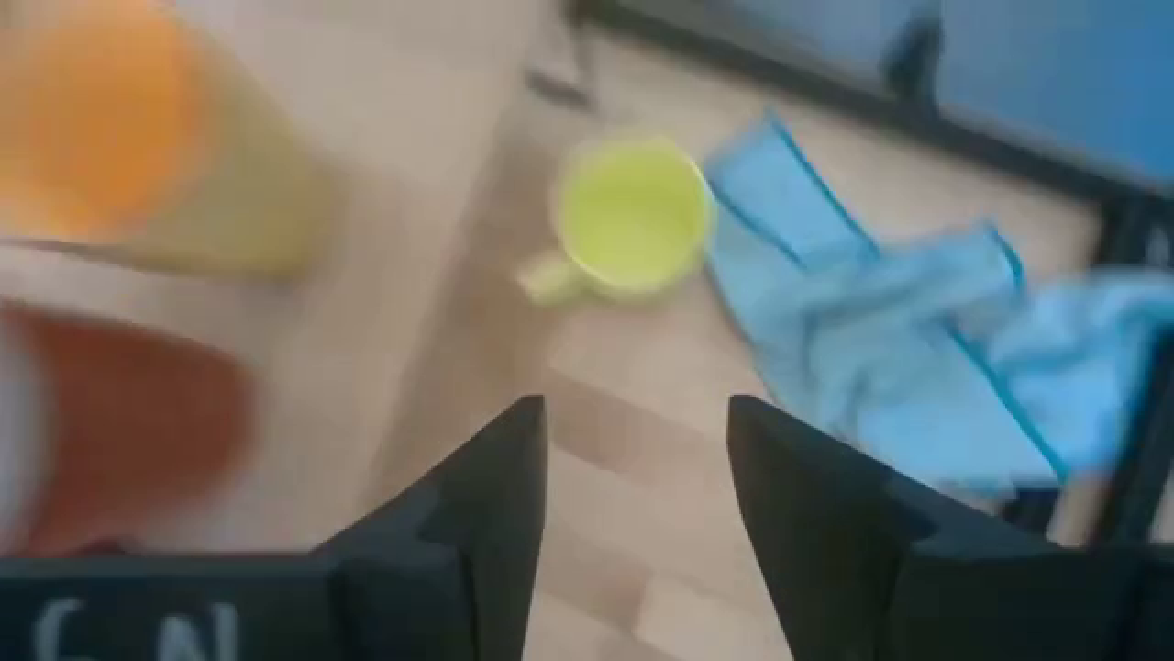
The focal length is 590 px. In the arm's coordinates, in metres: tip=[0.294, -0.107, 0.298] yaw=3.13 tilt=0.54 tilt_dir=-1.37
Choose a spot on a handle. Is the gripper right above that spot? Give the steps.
Handle: at (553, 281)
Going straight down, the gripper lands at: (654, 428)
Error right in the image ~ -0.071 m
Error up in the image ~ 0.103 m
Image right, in the arm's axes = (cos(yaw), sin(yaw)) = (cos(3.13), sin(3.13)) = (-1.000, 0.012)
Image up, in the arm's axes = (-sin(yaw), cos(yaw)) = (-0.012, -1.000)
Move = error right * image right + error up * image up = -0.071 * (-1.000, 0.012) + 0.103 * (-0.012, -1.000) = (0.070, -0.104) m
Goal = tip + move = (0.294, -0.107) + (0.070, -0.104) = (0.364, -0.211) m
Length of the move = sqrt(0.070**2 + (-0.104)**2) = 0.125 m
Lined up (within 0.02 m)? 0.125 >= 0.02, so no
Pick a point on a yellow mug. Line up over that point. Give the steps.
Yellow mug: at (633, 202)
Going straight down, the gripper lands at: (654, 428)
Error right in the image ~ -0.011 m
Error up in the image ~ 0.131 m
Image right, in the arm's axes = (cos(yaw), sin(yaw)) = (cos(3.13), sin(3.13)) = (-1.000, 0.012)
Image up, in the arm's axes = (-sin(yaw), cos(yaw)) = (-0.012, -1.000)
Move = error right * image right + error up * image up = -0.011 * (-1.000, 0.012) + 0.131 * (-0.012, -1.000) = (0.009, -0.131) m
Goal = tip + move = (0.294, -0.107) + (0.009, -0.131) = (0.303, -0.238) m
Length of the move = sqrt(0.009**2 + (-0.131)**2) = 0.131 m
Already lined up (within 0.02 m)? 0.131 >= 0.02, so no
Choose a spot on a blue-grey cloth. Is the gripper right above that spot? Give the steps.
Blue-grey cloth: at (973, 377)
Going straight down, the gripper lands at: (654, 428)
Error right in the image ~ 0.194 m
Error up in the image ~ 0.031 m
Image right, in the arm's axes = (cos(yaw), sin(yaw)) = (cos(3.13), sin(3.13)) = (-1.000, 0.012)
Image up, in the arm's axes = (-sin(yaw), cos(yaw)) = (-0.012, -1.000)
Move = error right * image right + error up * image up = 0.194 * (-1.000, 0.012) + 0.031 * (-0.012, -1.000) = (-0.194, -0.029) m
Goal = tip + move = (0.294, -0.107) + (-0.194, -0.029) = (0.100, -0.136) m
Length of the move = sqrt((-0.194)**2 + (-0.029)**2) = 0.196 m
Lined up (within 0.02 m)? 0.196 >= 0.02, so no
